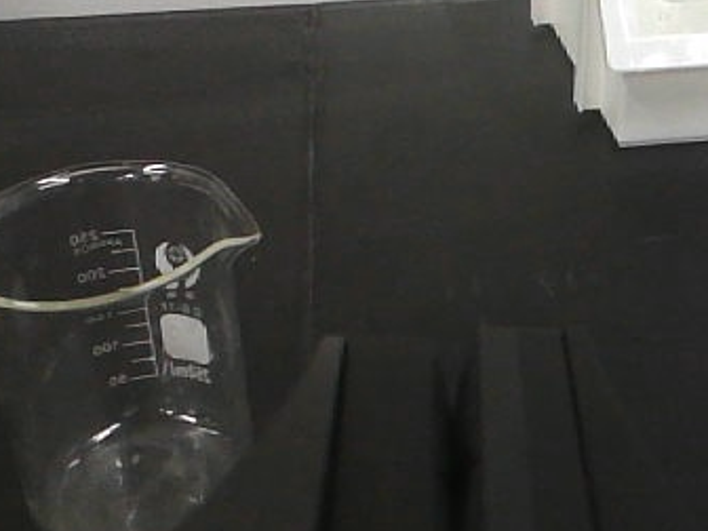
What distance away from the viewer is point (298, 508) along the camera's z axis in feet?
0.276

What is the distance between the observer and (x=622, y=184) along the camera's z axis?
1.614 ft

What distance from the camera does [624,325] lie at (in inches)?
15.92

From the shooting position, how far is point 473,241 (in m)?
0.461

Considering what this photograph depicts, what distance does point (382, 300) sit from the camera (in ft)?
1.410

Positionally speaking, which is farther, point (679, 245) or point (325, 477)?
point (679, 245)

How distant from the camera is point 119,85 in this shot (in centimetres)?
62.6

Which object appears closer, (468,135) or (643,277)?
(643,277)

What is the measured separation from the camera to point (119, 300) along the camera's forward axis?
0.278m

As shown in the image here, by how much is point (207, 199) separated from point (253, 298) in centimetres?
10.9

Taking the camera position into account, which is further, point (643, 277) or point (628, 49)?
point (628, 49)

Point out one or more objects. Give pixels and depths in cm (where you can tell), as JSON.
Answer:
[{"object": "clear glass beaker", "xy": [110, 357]}, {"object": "black table", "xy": [435, 144], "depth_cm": 53.8}]

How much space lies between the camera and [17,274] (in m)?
0.334

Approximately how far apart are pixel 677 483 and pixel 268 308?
6.84 inches

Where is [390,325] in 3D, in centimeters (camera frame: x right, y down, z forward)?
(1.5, 2.3, 41.5)

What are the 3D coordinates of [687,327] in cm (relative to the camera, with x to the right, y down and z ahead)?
(13.0, 2.5, 40.0)

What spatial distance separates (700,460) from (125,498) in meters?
0.181
